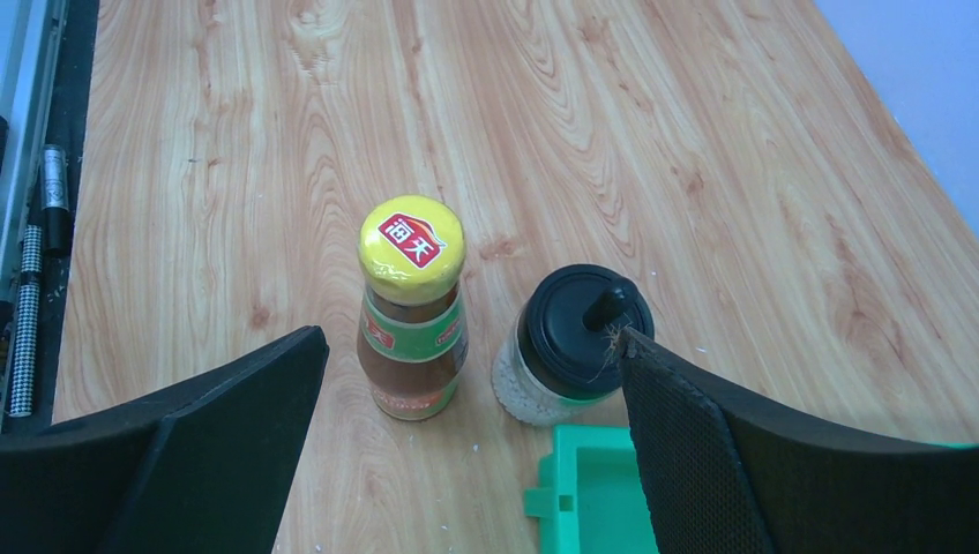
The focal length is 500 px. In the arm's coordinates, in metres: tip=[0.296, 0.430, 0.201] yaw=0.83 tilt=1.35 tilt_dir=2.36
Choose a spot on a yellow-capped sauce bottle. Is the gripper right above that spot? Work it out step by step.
Yellow-capped sauce bottle: pixel (412, 337)
Where the gripper would land: (428, 438)
Error right in the image: about -0.015 m
Error up in the image: about 0.011 m
Image right, in the arm's axes = (cos(yaw), sin(yaw)) = (cos(0.83), sin(0.83)) = (0.675, 0.738)
Image up, in the arm's axes = (-sin(yaw), cos(yaw)) = (-0.738, 0.675)
Move = error right * image right + error up * image up = -0.015 * (0.675, 0.738) + 0.011 * (-0.738, 0.675) = (-0.018, -0.004) m
Target = tip + move = (0.296, 0.430) + (-0.018, -0.004) = (0.278, 0.426) m
Distance to move = sqrt((-0.018)^2 + (-0.004)^2) = 0.018 m
Lined up (within 0.02 m)? 0.018 < 0.02, so yes
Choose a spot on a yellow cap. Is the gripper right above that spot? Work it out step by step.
Yellow cap: pixel (412, 239)
Where the gripper would land: (428, 438)
Error right in the image: about -0.018 m
Error up in the image: about 0.026 m
Image right, in the arm's axes = (cos(yaw), sin(yaw)) = (cos(0.83), sin(0.83)) = (0.675, 0.738)
Image up, in the arm's axes = (-sin(yaw), cos(yaw)) = (-0.738, 0.675)
Move = error right * image right + error up * image up = -0.018 * (0.675, 0.738) + 0.026 * (-0.738, 0.675) = (-0.031, 0.004) m
Target = tip + move = (0.296, 0.430) + (-0.031, 0.004) = (0.265, 0.434) m
Distance to move = sqrt((-0.031)^2 + 0.004^2) = 0.031 m
Lined up (within 0.02 m)? 0.031 >= 0.02, so no
